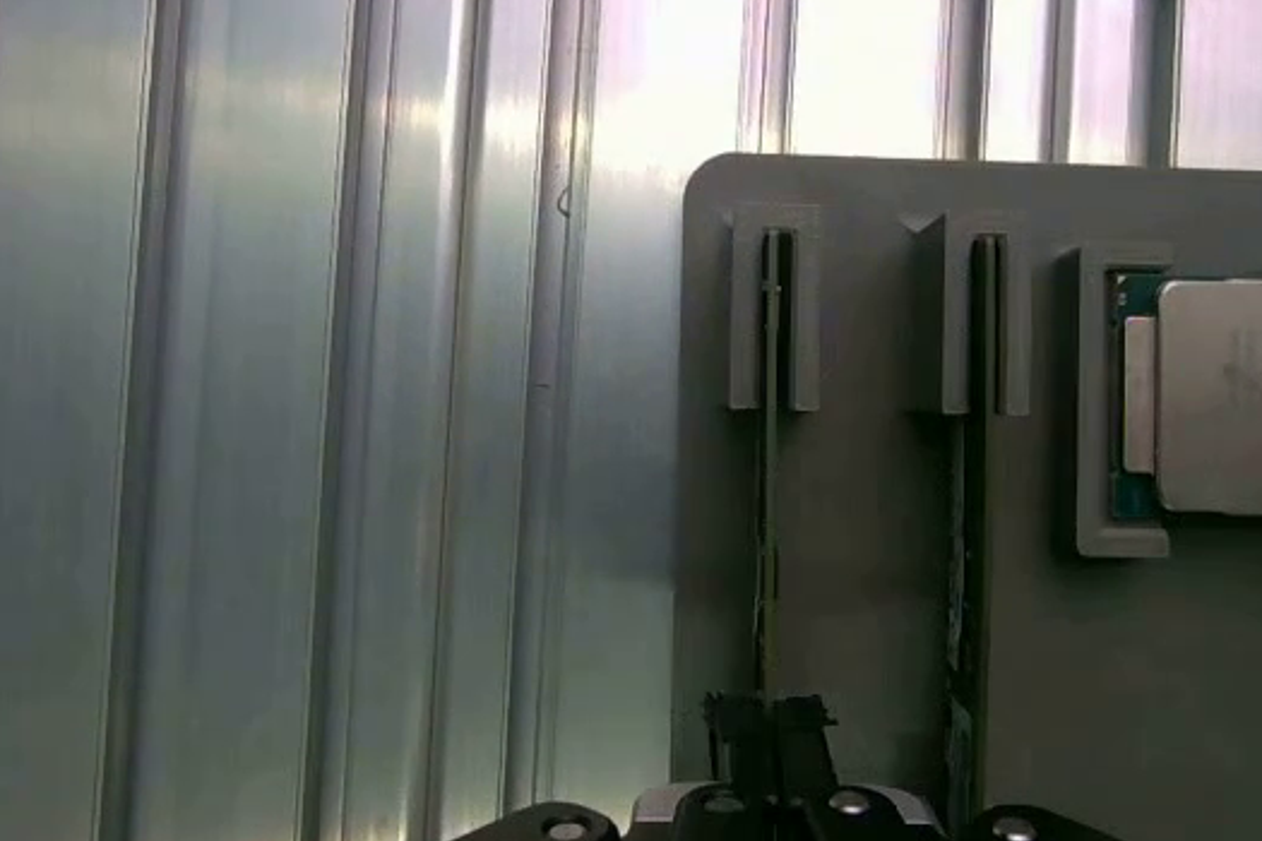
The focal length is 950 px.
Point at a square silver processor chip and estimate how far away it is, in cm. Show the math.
Location: (1255, 352)
Edge pixels: (1258, 282), (1258, 515)
Span in the image = 515 - 282 = 233 px
True span ≈ 4.2 cm
Depth = focal length · true span / span in the image = 950 · 4.2 / 233 = 17.1 cm
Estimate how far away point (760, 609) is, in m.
0.173
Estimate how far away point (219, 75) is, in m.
0.188
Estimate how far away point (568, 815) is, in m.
0.103
